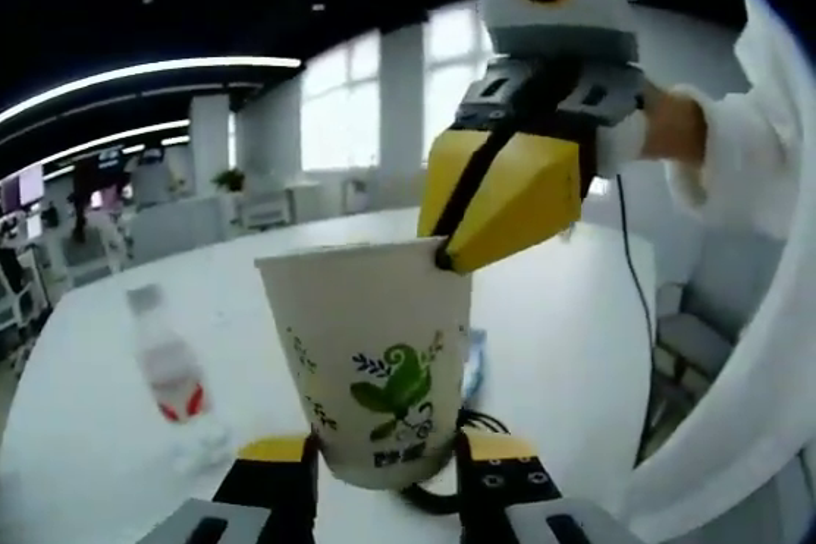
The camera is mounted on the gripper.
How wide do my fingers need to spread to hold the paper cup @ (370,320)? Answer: Approximately 53mm.
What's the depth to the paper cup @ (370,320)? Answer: About 75mm from the camera.
